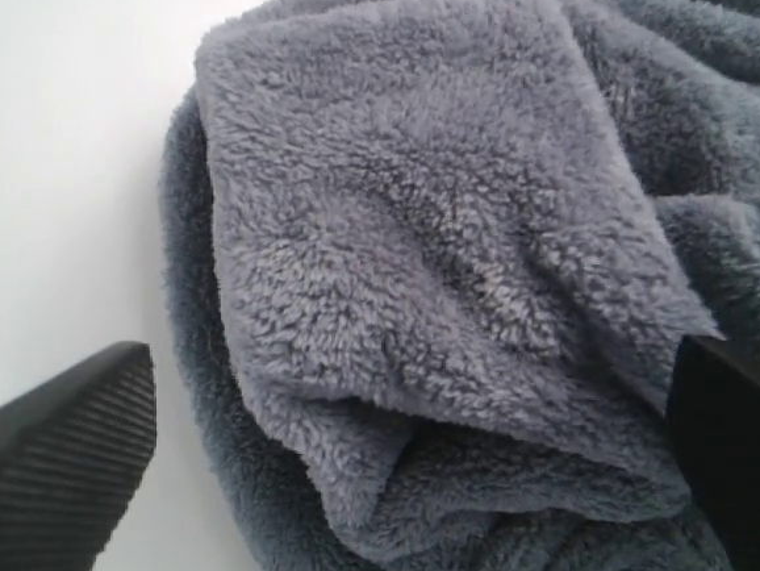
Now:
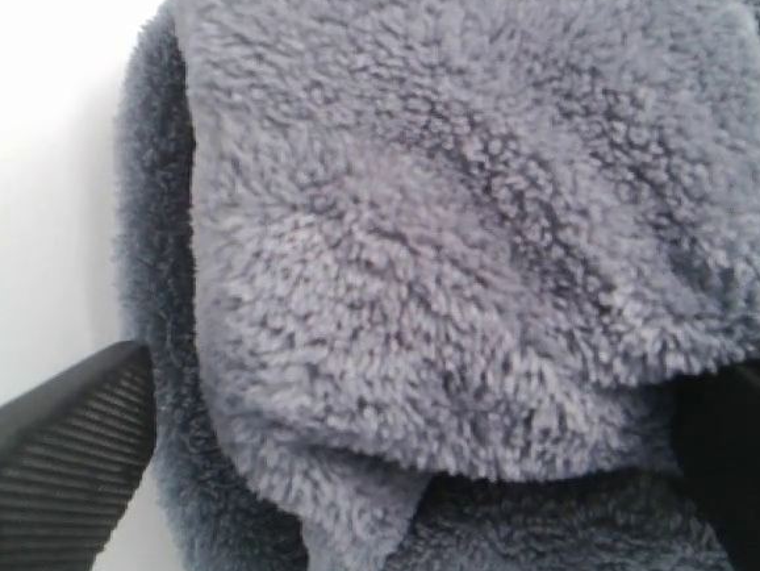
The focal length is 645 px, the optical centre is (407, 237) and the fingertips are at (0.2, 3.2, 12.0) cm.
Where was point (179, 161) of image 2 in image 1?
[206, 210]
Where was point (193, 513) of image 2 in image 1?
[237, 473]
